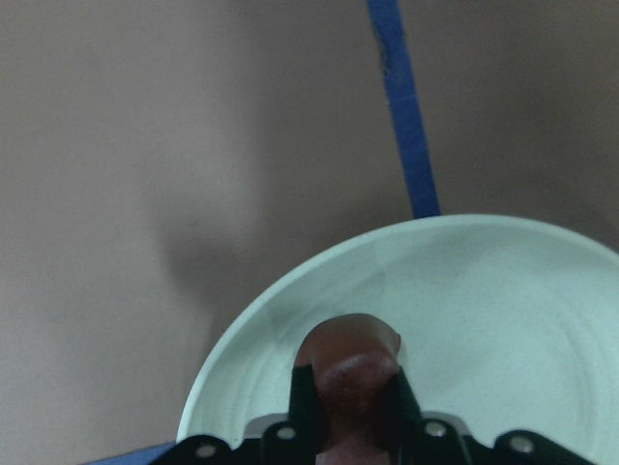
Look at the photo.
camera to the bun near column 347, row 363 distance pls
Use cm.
Around 13.5 cm.
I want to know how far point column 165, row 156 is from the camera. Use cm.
Close to 15.7 cm.
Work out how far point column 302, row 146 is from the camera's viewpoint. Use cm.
Depth: 15.8 cm.
